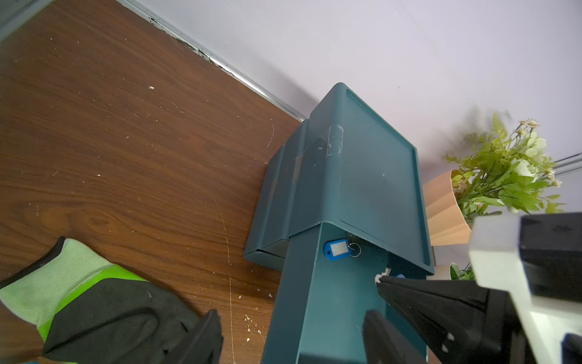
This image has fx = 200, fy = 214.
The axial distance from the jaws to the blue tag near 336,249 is 15 centimetres.
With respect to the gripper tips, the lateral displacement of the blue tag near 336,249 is 6 centimetres to the right.
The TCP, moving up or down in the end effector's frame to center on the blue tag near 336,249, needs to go 9 centimetres down.
